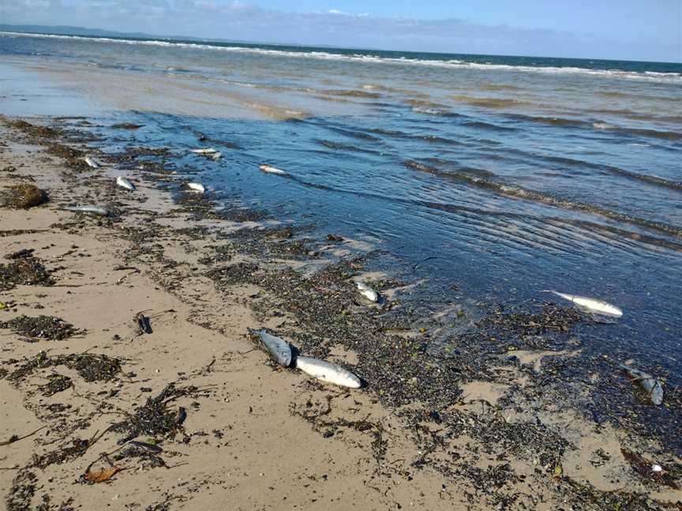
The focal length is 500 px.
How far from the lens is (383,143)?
15789 millimetres

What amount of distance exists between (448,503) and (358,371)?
1.49 m

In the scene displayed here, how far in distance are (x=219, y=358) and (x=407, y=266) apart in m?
3.11

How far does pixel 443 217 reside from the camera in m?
9.12

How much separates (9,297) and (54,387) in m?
1.79

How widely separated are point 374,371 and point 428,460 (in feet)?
3.53

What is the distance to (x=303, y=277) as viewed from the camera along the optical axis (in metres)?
6.27

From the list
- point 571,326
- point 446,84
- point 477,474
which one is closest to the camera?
point 477,474

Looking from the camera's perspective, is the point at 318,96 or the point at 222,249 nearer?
the point at 222,249

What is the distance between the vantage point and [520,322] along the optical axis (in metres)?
5.56

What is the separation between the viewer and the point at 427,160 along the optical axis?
13516 mm

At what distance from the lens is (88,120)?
16.1 m

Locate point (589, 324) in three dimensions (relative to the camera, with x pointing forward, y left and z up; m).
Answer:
(5.59, -2.75, -0.76)

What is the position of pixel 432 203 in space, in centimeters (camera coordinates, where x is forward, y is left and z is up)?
(993, -181, 103)

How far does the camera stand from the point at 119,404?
3.91 meters

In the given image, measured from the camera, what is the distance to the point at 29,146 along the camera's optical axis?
11930 millimetres

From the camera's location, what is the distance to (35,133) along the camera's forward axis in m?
13.2

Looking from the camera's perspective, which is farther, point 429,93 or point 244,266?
point 429,93

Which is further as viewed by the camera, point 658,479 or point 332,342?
point 332,342

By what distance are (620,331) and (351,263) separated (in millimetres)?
3259

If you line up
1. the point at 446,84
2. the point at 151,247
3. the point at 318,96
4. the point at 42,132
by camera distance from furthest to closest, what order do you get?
the point at 446,84
the point at 318,96
the point at 42,132
the point at 151,247

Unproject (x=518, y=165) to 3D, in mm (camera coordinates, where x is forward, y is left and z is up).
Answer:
(13297, -4666, 2380)

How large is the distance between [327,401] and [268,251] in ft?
10.5
